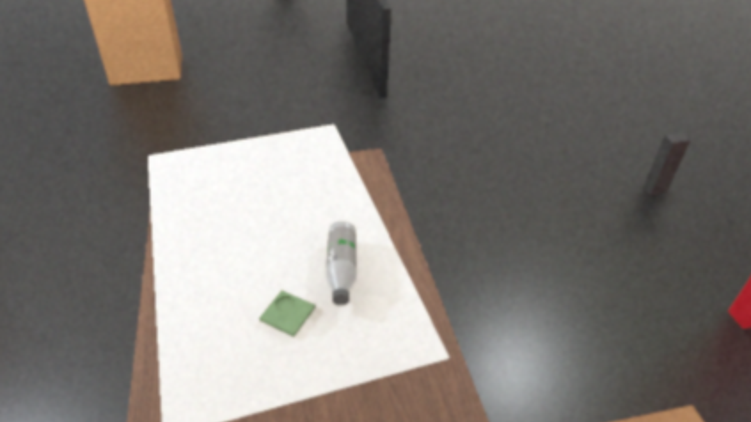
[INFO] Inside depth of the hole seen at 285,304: 0.5 centimeters
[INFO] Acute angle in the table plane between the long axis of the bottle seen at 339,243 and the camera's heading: 3 deg
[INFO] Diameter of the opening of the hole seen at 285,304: 3.4 centimeters
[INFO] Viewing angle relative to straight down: 47 deg
